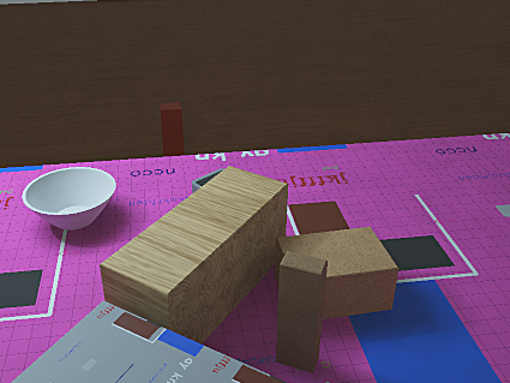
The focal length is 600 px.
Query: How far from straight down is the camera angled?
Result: 58 degrees.
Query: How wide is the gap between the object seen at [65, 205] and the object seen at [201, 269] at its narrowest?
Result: 105 millimetres.
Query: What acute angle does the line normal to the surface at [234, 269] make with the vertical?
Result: 90 degrees.
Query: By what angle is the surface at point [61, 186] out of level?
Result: 55 degrees.
